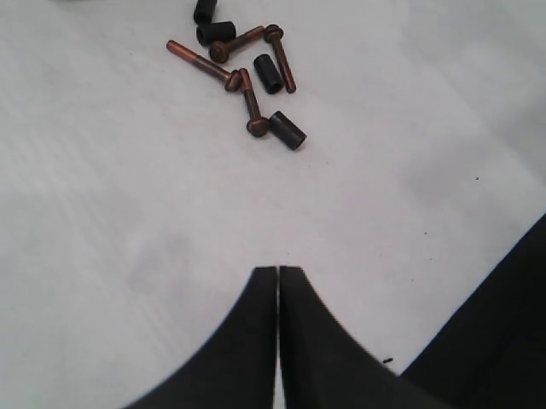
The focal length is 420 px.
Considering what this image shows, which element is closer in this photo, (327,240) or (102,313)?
(102,313)

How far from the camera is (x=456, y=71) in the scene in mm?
508

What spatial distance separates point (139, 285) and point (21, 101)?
0.548 feet

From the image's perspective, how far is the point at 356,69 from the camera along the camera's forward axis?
45.4 centimetres

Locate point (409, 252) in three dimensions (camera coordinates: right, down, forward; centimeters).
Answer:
(11.7, 5.7, 36.3)

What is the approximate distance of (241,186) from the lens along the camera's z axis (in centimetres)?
34.5

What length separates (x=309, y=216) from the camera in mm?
350

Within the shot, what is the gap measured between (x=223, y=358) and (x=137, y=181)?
265 mm

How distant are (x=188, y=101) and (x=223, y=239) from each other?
12.9 cm

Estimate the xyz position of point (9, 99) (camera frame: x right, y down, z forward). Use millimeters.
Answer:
(-197, -65, 318)

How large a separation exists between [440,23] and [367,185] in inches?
11.63

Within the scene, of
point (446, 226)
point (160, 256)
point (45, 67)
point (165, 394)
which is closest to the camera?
point (165, 394)

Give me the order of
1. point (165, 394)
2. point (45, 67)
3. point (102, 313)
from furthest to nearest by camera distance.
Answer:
point (45, 67) → point (102, 313) → point (165, 394)

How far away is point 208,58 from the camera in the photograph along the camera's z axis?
15.71 inches

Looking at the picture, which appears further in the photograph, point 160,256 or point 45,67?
point 45,67

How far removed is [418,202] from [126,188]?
25.6 cm

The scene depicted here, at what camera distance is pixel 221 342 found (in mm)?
79

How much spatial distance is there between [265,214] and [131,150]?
116mm

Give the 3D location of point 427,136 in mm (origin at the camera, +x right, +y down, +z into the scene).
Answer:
(160, -51, 438)

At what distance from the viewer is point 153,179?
32.4 centimetres

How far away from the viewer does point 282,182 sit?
0.358 meters

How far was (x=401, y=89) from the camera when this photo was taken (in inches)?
18.18

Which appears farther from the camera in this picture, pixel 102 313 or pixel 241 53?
pixel 241 53
